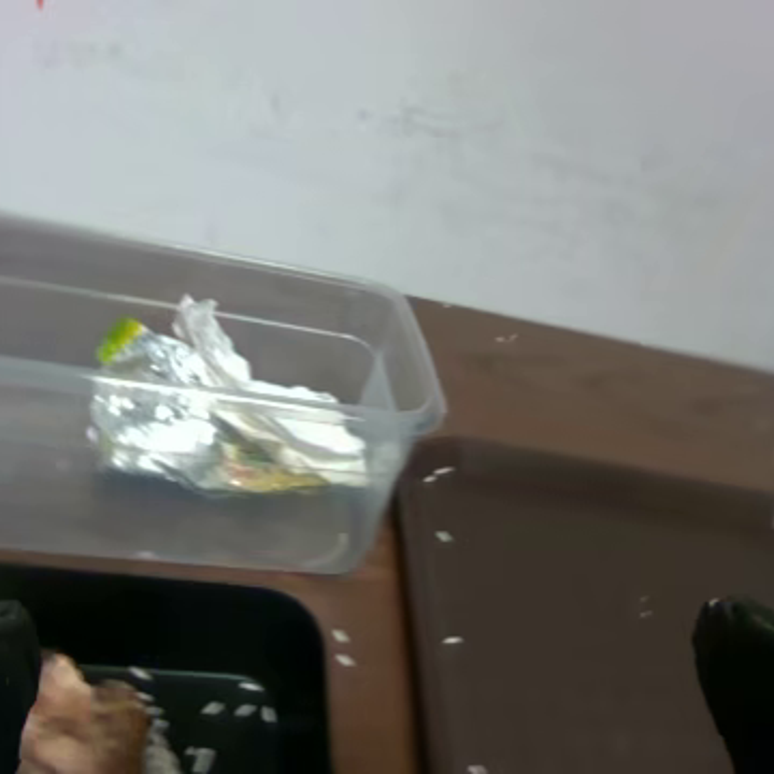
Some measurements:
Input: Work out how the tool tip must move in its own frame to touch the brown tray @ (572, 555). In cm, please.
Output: right by 10.9 centimetres, down by 17.5 centimetres, forward by 22.8 centimetres
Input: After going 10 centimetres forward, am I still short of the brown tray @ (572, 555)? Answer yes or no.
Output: yes
